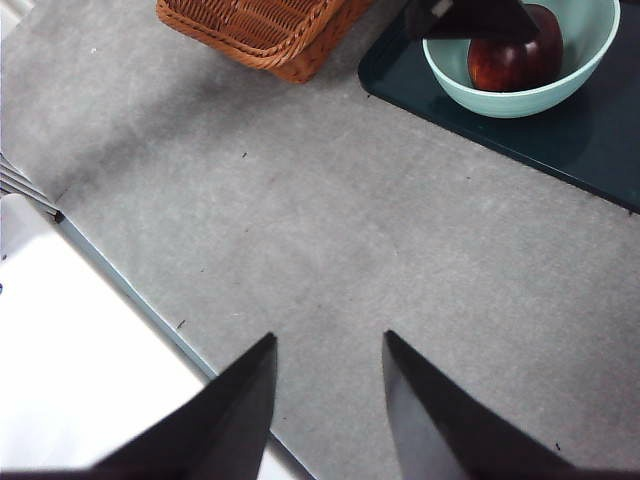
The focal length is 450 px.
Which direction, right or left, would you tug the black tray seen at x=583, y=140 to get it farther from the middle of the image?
right
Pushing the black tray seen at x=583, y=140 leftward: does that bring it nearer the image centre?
yes
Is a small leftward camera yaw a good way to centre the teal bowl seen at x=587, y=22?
no
